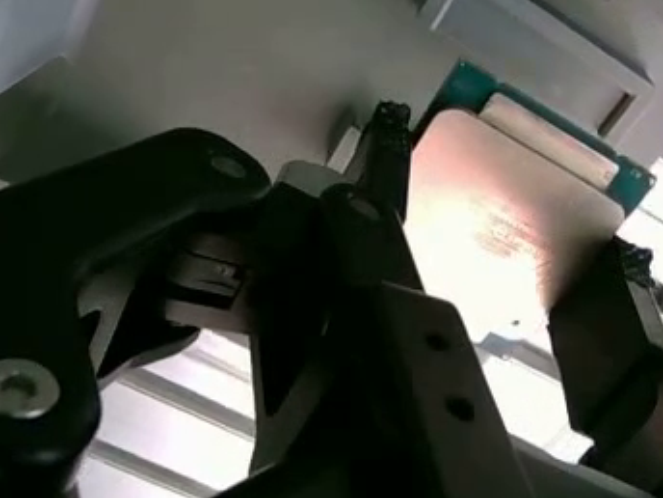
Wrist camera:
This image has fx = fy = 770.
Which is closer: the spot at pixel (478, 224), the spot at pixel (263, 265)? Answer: the spot at pixel (263, 265)
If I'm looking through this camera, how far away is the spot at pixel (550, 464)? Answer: about 83 mm
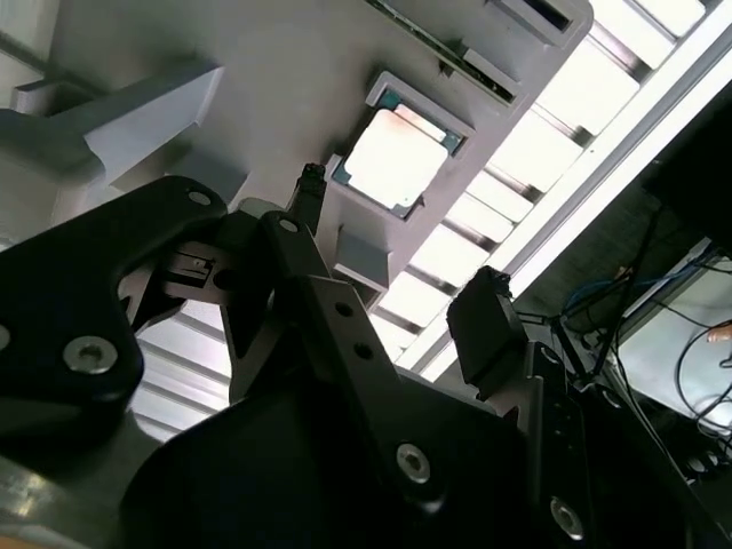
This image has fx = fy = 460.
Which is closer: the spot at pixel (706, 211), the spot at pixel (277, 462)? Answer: the spot at pixel (277, 462)
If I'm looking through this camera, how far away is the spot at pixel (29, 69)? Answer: about 233 mm
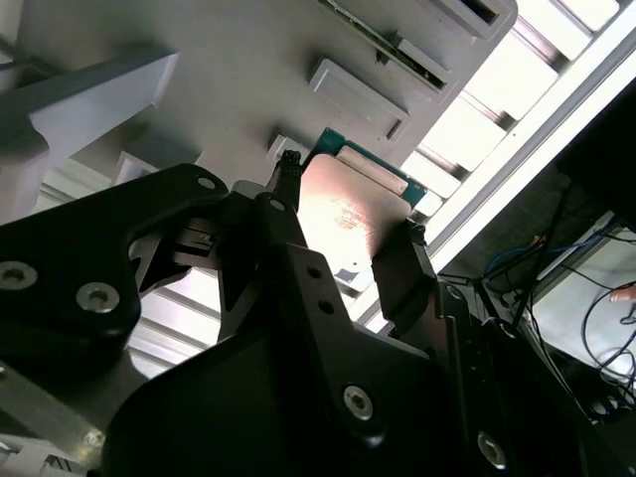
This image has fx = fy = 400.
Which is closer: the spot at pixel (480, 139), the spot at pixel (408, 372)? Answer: the spot at pixel (408, 372)
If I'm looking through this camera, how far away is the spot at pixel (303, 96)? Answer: about 222 mm
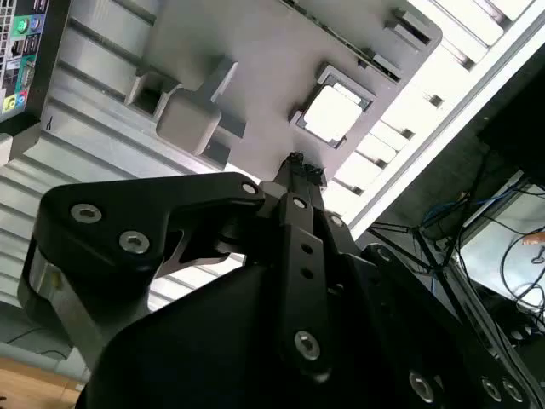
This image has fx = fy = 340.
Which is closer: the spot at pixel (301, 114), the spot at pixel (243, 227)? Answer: the spot at pixel (243, 227)
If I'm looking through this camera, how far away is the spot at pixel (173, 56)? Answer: about 301 mm
